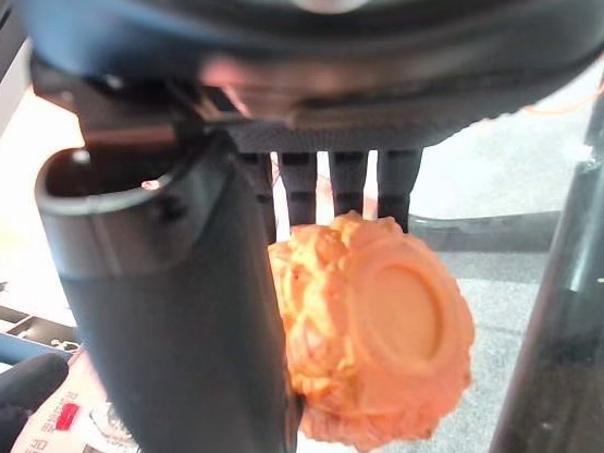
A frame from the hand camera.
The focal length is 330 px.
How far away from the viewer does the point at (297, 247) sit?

10.9 centimetres

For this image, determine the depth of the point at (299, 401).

9.0 centimetres

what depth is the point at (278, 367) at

7.1 centimetres

